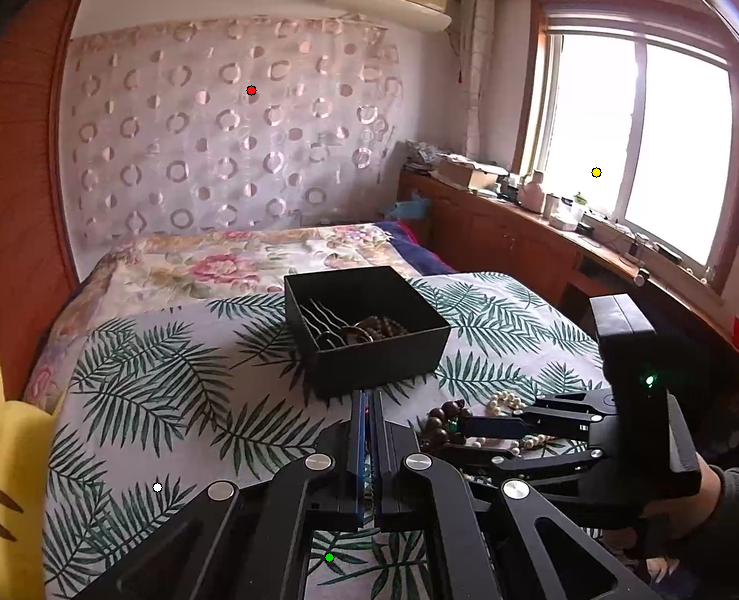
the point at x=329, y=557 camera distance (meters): 0.14
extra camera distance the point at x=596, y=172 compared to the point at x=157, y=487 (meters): 1.22
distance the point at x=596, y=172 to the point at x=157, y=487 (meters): 2.14
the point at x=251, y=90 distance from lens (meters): 1.52
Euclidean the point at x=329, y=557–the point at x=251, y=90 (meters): 2.14
